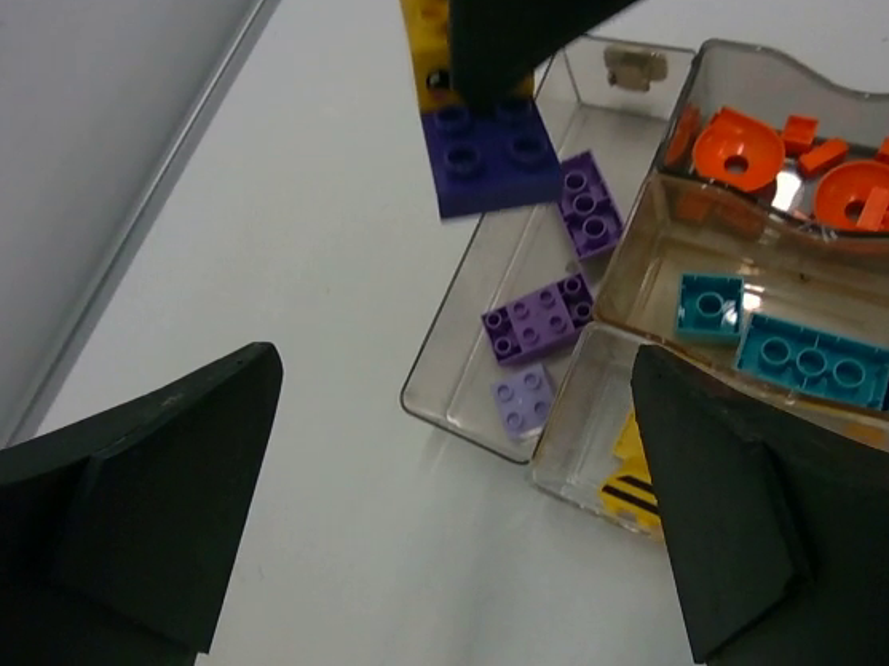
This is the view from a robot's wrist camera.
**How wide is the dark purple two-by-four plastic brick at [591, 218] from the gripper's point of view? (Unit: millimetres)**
29

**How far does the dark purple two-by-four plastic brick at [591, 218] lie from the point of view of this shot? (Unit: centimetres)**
35.3

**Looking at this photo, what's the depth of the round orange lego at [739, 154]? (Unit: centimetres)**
34.8

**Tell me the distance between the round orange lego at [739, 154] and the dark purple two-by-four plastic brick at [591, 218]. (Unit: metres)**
0.090

